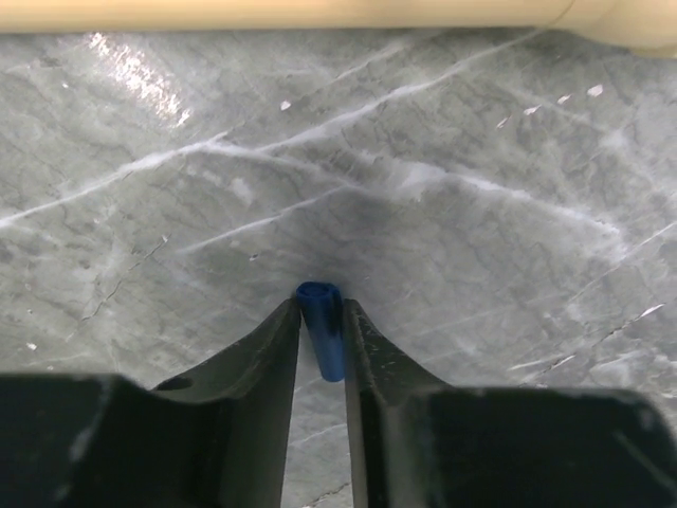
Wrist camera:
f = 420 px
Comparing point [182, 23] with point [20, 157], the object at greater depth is point [20, 157].
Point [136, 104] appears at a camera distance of 0.11 meters.
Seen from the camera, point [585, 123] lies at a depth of 0.13 meters.
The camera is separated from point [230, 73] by 0.11 meters.
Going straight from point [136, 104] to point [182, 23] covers 0.03 meters.
